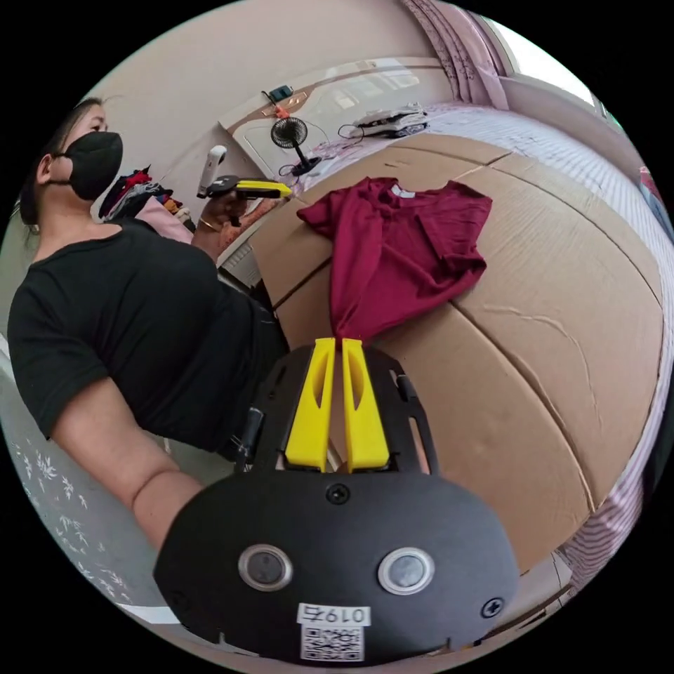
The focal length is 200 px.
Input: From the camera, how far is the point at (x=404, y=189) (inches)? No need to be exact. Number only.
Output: 17
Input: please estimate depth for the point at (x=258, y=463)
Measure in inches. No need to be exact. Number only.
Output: 2
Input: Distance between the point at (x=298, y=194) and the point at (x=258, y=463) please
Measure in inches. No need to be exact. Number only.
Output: 37
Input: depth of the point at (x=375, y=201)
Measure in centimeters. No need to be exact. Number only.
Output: 41
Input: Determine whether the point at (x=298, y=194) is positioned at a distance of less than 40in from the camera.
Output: Yes
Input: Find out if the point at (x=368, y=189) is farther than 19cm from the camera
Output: Yes
